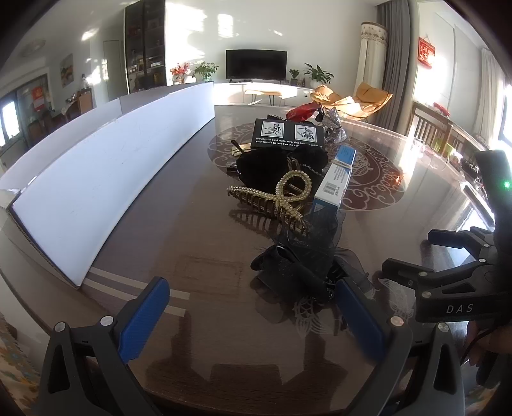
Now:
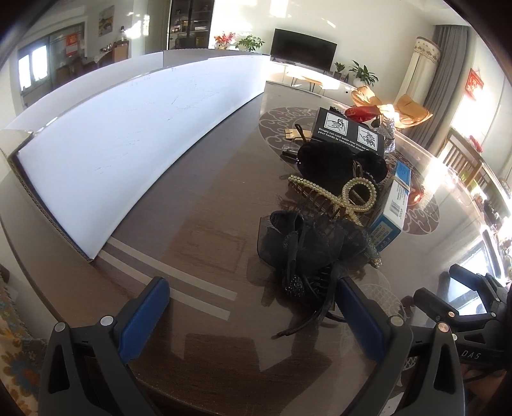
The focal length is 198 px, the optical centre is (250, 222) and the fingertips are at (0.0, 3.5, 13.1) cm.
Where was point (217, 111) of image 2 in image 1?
[168, 145]
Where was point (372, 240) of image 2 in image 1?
[313, 223]
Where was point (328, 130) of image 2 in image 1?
[265, 137]
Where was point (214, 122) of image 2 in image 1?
[167, 156]
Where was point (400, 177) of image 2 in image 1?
[341, 159]
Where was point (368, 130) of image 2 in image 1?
[306, 126]
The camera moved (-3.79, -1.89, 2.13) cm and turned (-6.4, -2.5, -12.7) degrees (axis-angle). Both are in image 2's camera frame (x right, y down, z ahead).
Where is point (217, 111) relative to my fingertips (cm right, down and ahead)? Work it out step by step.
Match in image 1: (168, 145)
Lens distortion: too large to triangulate
Depth by eye ≈ 23.4 cm
Right of the camera ≈ -4.5 cm
Down from the camera ≈ -15.0 cm
From the fingertips = (right, down, depth) - fingertips = (-4.5, -15.0, 23.4) - (0.0, 3.5, 13.1) = (-4.5, -18.5, 10.3) cm
Between the fingers? no
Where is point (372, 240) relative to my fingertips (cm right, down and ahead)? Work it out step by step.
Match in image 1: (313, 223)
Lens distortion: too large to triangulate
Depth by eye ≈ 14.2 cm
Right of the camera ≈ 10.2 cm
Down from the camera ≈ 1.5 cm
From the fingertips = (right, down, depth) - fingertips = (10.2, 1.5, 14.2) - (0.0, 3.5, 13.1) = (10.2, -2.0, 1.1) cm
Between the fingers? no
